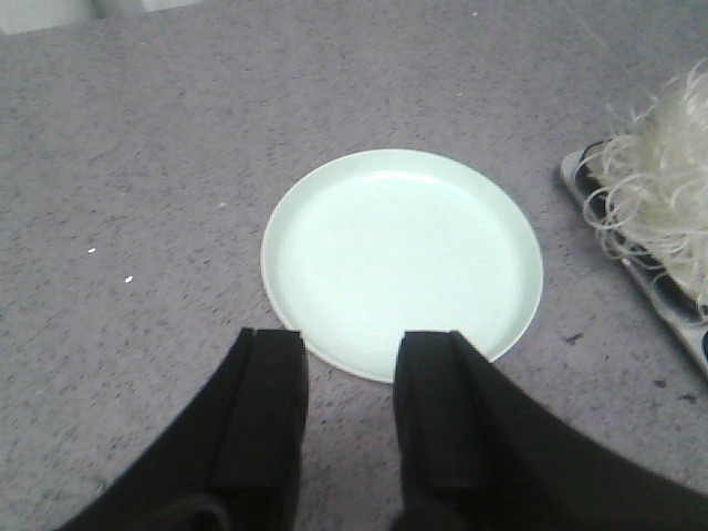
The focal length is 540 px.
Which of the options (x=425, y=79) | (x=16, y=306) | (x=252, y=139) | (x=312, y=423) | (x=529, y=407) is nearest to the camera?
(x=529, y=407)

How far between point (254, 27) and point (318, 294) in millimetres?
306

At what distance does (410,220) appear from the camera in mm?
391

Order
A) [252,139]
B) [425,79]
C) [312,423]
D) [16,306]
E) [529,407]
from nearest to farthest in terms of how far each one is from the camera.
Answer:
[529,407] → [312,423] → [16,306] → [252,139] → [425,79]

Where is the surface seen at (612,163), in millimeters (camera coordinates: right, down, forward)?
(173, -52, 367)

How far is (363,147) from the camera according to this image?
1.435ft

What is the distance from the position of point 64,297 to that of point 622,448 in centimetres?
35.4

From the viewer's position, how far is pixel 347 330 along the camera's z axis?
1.115ft

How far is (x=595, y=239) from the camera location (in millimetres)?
389

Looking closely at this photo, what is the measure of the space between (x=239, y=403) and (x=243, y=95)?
0.420m

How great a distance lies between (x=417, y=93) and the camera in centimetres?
47.6

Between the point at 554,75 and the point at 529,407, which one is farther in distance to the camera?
the point at 554,75

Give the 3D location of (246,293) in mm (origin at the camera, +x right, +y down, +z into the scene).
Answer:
(-72, 35, 361)

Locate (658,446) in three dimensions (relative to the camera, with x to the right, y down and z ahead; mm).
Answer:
(172, 116, 309)

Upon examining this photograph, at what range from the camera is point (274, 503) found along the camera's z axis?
0.241ft

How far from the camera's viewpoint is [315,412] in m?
0.316

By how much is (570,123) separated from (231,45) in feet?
1.022

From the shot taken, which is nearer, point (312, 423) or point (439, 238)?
point (312, 423)

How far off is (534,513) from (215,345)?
0.295 metres

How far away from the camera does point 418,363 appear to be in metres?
0.102

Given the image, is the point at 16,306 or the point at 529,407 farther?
the point at 16,306

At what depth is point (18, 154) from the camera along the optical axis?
0.430 metres

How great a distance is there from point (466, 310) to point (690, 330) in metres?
0.130
